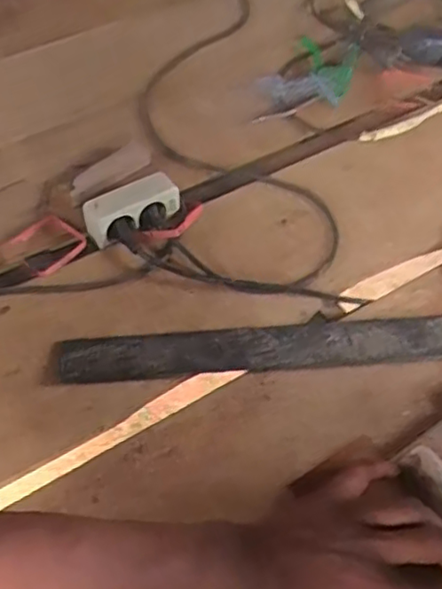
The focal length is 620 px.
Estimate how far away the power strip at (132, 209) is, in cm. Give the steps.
Opposite edges: (86, 229), (178, 187)
Physical size ≈ 11.4 cm
Size in the image = √((178 - 86)² + (229 - 187)²) = 101 px
Depth = focal length × physical size / size in the image = 620 × 11.4 / 101 = 70.0 cm
